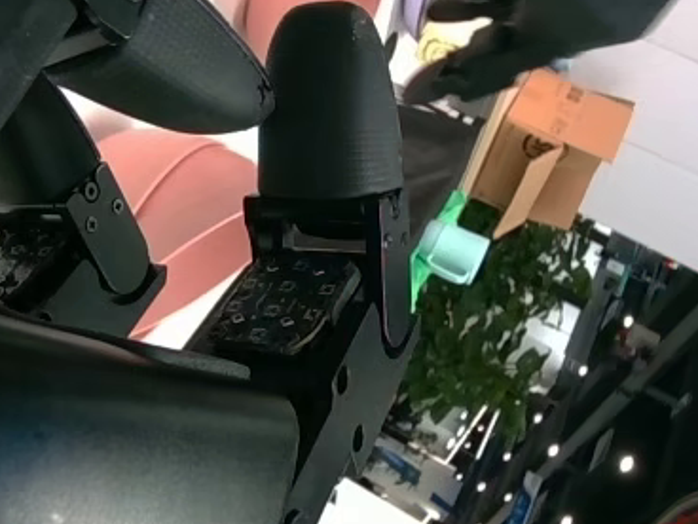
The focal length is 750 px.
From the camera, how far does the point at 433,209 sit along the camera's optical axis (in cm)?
112.5

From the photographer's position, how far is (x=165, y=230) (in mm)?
347

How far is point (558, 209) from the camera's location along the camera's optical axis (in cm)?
227.5

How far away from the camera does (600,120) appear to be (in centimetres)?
208.6

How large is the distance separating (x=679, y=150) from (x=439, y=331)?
6.073ft

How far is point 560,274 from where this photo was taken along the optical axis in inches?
160.24

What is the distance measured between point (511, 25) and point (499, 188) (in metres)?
1.889

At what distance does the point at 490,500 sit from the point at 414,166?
474.5 centimetres

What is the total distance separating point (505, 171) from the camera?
216.8 centimetres

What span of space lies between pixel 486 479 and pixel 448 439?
441mm

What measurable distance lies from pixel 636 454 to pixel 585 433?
0.356m

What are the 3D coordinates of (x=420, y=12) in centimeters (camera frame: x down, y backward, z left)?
(-24.7, -73.1, -7.0)

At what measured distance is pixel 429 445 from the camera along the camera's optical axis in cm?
532.6

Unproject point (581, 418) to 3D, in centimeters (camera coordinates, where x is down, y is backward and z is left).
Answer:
(109.5, -538.4, -162.7)

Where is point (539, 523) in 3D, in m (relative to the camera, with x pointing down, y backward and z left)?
(1.837, -5.421, -1.339)

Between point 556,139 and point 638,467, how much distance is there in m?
3.867

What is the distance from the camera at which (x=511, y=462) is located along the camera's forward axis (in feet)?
17.472

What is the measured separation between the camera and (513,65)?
367 mm
